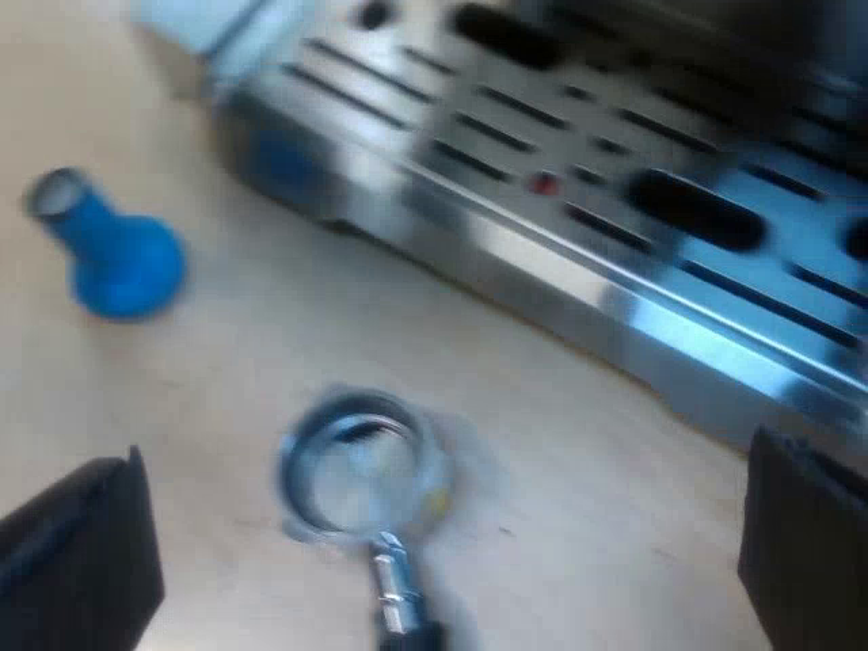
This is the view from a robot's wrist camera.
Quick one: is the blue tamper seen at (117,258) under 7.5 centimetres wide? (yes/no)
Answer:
yes
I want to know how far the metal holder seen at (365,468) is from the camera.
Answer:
about 33.5 centimetres
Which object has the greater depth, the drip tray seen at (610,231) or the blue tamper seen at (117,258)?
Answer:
the blue tamper
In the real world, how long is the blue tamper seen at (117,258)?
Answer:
about 7.5 centimetres
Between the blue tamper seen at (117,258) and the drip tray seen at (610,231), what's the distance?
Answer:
about 20.5 centimetres
